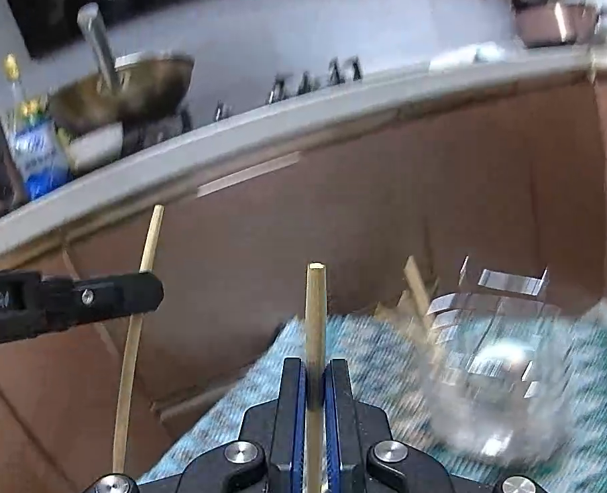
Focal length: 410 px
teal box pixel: Not in view
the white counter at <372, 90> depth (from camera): 61.2 cm
